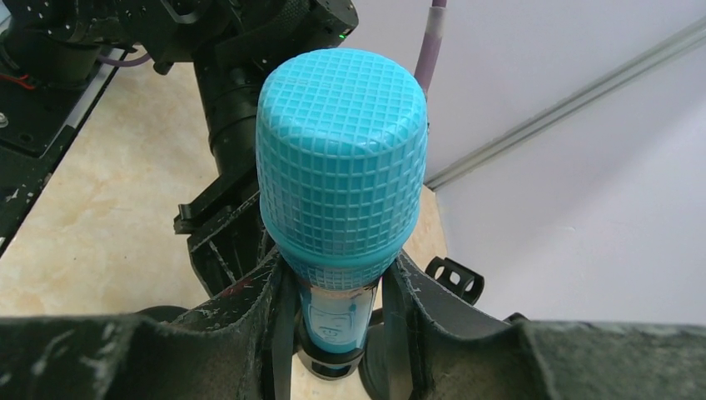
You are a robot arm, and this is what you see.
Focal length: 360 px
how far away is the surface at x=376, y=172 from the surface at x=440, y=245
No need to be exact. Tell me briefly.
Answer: Close to 31 inches.
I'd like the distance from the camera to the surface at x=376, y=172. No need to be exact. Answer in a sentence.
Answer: The depth is 3 inches.
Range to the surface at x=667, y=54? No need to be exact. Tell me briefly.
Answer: 27 inches or so.
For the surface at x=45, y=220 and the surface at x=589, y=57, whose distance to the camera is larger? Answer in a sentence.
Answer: That's the surface at x=589, y=57.
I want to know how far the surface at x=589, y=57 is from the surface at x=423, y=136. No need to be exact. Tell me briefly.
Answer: Best guess: 32 inches.
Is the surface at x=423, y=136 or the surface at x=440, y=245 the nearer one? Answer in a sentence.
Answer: The surface at x=423, y=136 is the nearer one.
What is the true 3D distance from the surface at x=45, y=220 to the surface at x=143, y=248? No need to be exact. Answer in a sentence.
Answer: The distance is about 3 inches.
